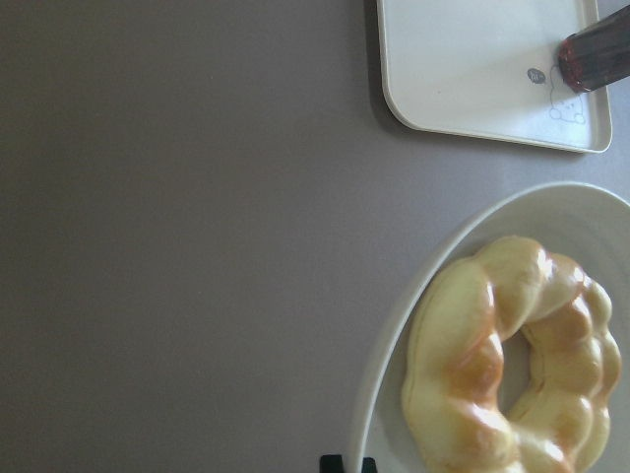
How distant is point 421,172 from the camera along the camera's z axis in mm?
395

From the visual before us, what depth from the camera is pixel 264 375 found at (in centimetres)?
31.2

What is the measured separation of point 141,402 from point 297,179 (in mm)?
181

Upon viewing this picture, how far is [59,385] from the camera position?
0.845 feet

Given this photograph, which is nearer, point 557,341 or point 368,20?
point 557,341

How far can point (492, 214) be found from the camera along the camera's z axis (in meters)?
0.186

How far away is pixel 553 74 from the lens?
49.2cm

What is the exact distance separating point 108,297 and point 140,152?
92 millimetres

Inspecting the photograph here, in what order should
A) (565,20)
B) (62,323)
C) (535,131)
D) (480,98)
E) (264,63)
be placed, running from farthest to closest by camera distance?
(565,20), (535,131), (480,98), (264,63), (62,323)

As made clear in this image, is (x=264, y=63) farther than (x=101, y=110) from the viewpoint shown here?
Yes

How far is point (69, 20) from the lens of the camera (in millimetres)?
282

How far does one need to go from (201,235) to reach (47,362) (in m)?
0.114

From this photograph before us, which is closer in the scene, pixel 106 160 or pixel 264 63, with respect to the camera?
pixel 106 160

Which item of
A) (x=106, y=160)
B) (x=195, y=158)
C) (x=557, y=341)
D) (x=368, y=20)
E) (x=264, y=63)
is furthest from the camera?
(x=368, y=20)

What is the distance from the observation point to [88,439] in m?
0.261

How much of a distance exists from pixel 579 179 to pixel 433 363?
431 mm

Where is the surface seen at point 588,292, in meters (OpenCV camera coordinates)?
(0.111, 0.022, 0.186)

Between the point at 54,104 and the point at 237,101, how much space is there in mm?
115

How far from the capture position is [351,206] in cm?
35.9

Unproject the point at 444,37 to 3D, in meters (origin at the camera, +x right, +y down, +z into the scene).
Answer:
(0.119, -0.186, 0.424)

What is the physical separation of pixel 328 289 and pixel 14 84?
9.33 inches

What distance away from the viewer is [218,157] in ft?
1.032

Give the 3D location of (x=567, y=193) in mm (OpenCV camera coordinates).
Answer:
(107, -19, 194)
